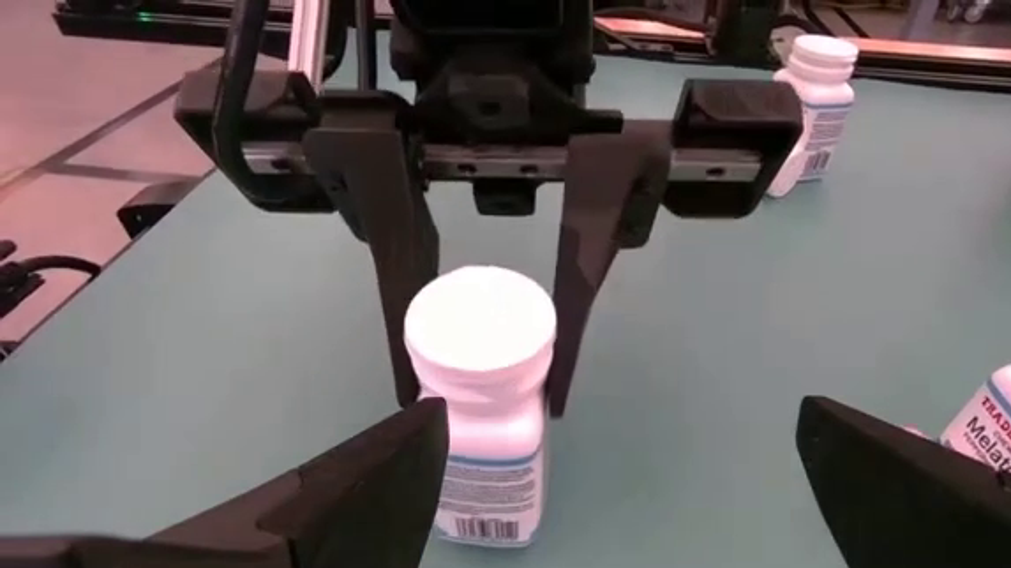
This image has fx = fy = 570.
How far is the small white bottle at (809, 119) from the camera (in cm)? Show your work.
Actual span ≈ 8.8 cm
Endpoints: (803, 180), (819, 36)
Apparent span = √((819 − 803)² + (180 − 36)²) = 145 px
Distance from the camera = focal length × actual span / apparent span = 570 × 8.8 / 145 = 34.6 cm
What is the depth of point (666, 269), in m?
0.310
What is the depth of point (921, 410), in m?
0.248
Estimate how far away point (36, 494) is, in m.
0.197
